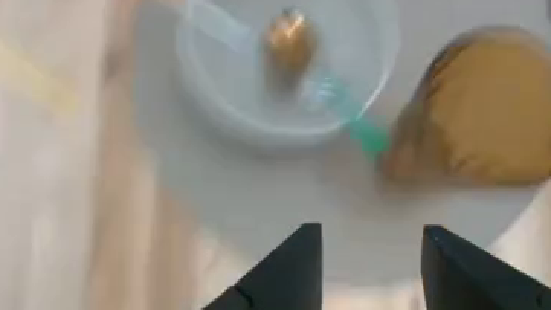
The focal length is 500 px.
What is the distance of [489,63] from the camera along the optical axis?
0.255 metres

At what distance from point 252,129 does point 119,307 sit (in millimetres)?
162

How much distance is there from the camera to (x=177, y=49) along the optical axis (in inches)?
16.22

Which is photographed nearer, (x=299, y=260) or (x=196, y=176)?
(x=299, y=260)

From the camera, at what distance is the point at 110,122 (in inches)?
15.74

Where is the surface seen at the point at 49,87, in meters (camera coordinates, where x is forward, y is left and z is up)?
(0.404, 0.173, 0.052)

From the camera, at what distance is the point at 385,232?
0.383m

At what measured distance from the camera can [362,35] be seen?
418 millimetres

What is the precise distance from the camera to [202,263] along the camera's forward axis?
376 millimetres

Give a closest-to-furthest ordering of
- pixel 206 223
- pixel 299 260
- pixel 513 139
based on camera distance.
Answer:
pixel 299 260 → pixel 513 139 → pixel 206 223

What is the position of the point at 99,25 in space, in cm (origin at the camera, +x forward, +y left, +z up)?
(41.6, 13.9, 10.4)

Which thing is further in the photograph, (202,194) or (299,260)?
(202,194)

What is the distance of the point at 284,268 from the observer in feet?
0.269

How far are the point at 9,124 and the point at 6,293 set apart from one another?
4.91 inches

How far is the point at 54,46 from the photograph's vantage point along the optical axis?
0.411 metres

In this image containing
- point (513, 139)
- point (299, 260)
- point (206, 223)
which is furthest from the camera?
point (206, 223)

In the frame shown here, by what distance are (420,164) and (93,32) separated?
0.285m

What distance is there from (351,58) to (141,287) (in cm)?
24.2

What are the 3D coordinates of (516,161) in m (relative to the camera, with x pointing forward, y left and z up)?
(0.247, -0.125, -0.003)

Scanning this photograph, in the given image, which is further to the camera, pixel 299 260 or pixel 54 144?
pixel 54 144

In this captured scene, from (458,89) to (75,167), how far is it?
28.5 cm

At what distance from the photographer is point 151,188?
1.274 feet

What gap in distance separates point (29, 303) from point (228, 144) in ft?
0.589
